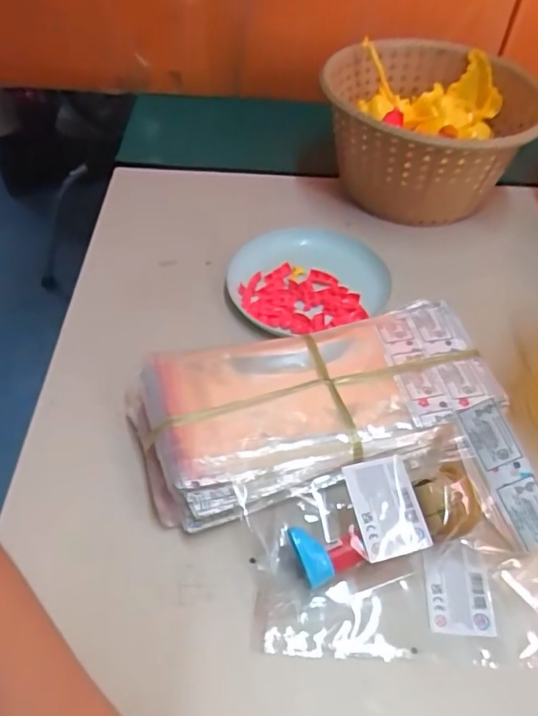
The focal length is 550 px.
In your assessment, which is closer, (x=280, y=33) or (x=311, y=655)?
(x=311, y=655)

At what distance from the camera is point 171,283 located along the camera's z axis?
53.2cm

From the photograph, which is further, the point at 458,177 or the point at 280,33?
the point at 280,33

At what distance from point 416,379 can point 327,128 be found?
47.7 centimetres

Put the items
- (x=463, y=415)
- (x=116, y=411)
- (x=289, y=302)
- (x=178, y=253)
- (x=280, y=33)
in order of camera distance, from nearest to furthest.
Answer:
(x=463, y=415) → (x=116, y=411) → (x=289, y=302) → (x=178, y=253) → (x=280, y=33)

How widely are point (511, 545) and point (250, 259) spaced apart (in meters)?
0.33

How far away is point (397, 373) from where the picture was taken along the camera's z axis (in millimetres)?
404

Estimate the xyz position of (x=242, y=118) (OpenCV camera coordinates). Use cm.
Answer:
(-3.6, -32.8, 77.4)

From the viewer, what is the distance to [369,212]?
2.002 feet

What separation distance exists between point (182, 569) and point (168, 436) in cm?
8.6

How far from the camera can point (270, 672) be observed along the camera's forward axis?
12.17 inches

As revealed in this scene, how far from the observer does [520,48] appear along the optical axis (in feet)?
2.28

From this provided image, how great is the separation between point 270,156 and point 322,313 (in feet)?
1.27

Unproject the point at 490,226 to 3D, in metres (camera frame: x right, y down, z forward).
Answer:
(0.241, -0.142, 0.594)

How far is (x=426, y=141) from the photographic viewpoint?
1.621 feet

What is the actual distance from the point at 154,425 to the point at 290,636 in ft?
0.54

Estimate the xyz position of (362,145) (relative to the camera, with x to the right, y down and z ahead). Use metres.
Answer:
(0.091, -0.204, 0.538)

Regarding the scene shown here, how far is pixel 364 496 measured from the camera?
13.27 inches

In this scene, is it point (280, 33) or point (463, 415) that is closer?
point (463, 415)

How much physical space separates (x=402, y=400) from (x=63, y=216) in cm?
132.0

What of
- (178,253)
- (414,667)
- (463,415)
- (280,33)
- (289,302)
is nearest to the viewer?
(414,667)

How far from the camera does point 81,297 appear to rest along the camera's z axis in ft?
1.59

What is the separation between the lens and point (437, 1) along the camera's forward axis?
0.66 metres
